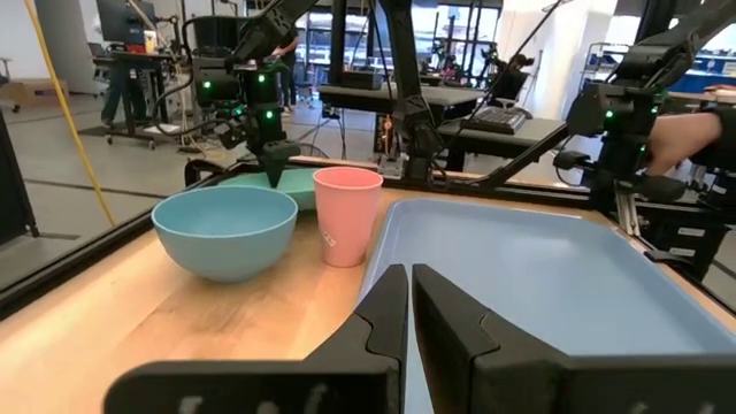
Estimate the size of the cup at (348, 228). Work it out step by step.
Physical span ≈ 12.6 cm
Edge pixels: (348, 167), (348, 267)
Span in the image = 267 - 167 = 100 px
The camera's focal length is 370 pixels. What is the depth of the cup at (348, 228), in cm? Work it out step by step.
Distance from the camera = focal length × physical span / span in the image = 370 × 12.6 / 100 = 46.6 cm
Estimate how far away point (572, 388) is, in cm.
3.6
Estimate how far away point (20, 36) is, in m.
4.709
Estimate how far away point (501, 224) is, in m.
0.636
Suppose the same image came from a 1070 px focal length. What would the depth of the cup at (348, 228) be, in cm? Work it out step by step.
Distance from the camera = focal length × physical span / span in the image = 1070 × 12.6 / 100 = 134.8 cm
